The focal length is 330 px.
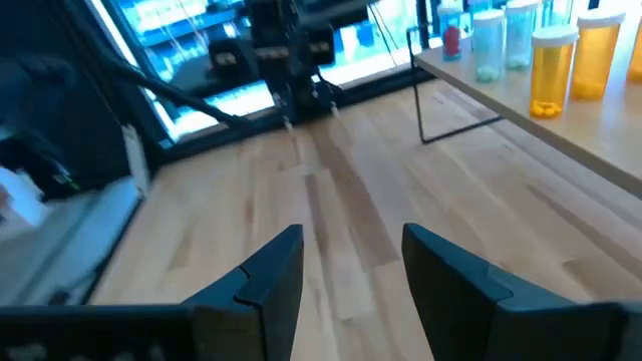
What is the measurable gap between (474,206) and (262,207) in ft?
0.99

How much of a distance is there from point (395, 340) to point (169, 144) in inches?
25.85

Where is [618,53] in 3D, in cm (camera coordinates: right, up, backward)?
(26.9, 11.8, -29.8)

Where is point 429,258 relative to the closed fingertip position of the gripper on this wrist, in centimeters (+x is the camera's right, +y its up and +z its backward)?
(1.6, -0.1, 2.5)

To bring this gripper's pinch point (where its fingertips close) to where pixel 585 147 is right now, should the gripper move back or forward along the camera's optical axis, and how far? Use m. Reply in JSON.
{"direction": "forward", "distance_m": 0.101}

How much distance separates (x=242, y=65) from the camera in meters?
0.47

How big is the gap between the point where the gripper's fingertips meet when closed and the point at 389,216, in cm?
31.8

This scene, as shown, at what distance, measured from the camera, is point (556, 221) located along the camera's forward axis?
346mm

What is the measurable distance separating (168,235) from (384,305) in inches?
14.31

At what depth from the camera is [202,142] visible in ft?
2.42

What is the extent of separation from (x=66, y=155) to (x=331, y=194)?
63.5cm

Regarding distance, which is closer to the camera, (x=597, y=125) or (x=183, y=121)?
(x=597, y=125)

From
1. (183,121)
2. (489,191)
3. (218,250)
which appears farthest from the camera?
(183,121)

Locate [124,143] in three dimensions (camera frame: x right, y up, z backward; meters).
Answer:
(-0.451, 0.084, -0.717)

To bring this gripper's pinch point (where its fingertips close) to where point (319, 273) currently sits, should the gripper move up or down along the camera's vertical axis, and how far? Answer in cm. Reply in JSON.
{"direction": "down", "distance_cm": 8.6}

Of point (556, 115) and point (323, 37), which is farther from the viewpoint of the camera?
point (323, 37)

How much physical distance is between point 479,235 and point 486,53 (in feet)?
0.62

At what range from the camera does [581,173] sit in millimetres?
390

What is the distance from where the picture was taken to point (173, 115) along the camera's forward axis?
74.3cm

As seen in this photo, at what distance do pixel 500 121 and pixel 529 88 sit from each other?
0.839 feet

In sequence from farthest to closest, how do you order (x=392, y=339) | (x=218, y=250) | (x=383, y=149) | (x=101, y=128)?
(x=101, y=128), (x=383, y=149), (x=218, y=250), (x=392, y=339)

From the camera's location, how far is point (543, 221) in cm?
35.1

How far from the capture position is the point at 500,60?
1.051ft

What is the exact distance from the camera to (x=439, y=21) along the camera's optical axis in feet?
1.26

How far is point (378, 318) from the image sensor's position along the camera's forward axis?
310mm

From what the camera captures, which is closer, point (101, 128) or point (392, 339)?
point (392, 339)

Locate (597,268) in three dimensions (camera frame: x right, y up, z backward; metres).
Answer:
(0.247, -0.079, -0.295)
